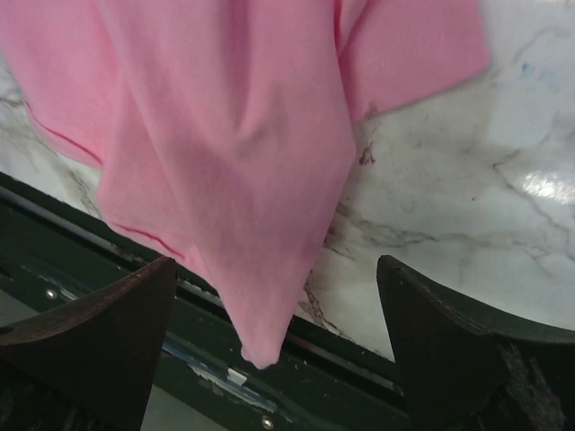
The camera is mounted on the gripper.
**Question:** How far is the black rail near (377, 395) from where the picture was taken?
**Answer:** Looks like 21.7 centimeters.

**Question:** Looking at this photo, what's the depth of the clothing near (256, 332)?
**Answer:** I'd estimate 18.8 centimeters.

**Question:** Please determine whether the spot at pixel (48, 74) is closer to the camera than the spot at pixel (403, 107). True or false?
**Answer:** False

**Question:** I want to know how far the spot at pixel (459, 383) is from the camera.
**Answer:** Close to 7.7 centimeters.

